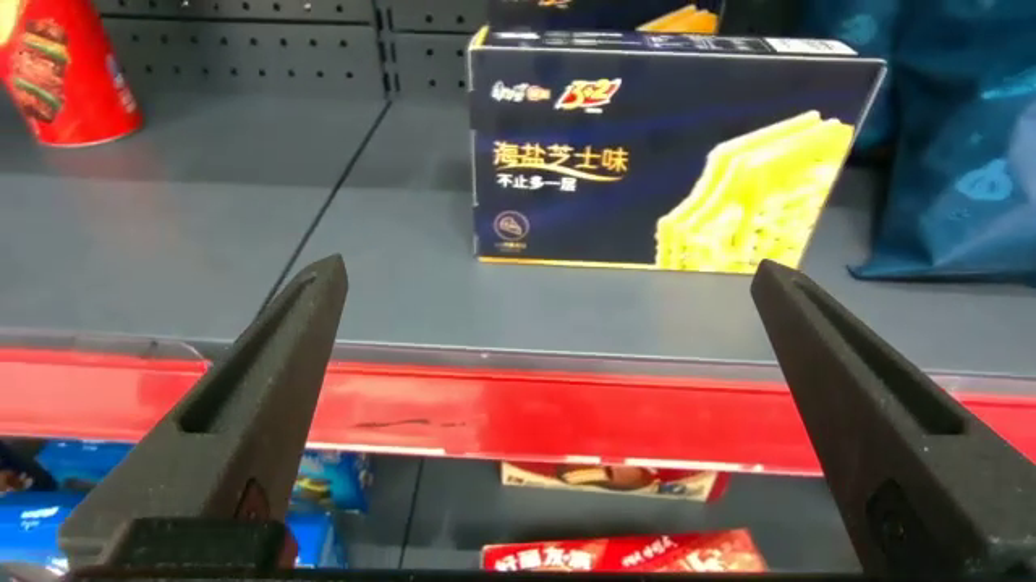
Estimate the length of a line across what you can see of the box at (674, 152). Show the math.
True size ~ 16.2 cm
Edges: (473, 144), (843, 159)
Apparent size = sqrt((843 - 473)**2 + (159 - 144)**2) = 370 px
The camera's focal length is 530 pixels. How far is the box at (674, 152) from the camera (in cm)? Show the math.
Depth = focal length * true size / apparent size = 530 * 16.2 / 370 = 23.2 cm
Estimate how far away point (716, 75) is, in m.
0.21
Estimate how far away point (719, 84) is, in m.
0.21
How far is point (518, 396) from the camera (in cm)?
22.7
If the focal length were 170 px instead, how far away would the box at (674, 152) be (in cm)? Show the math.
Depth = focal length * true size / apparent size = 170 * 16.2 / 370 = 7.4 cm
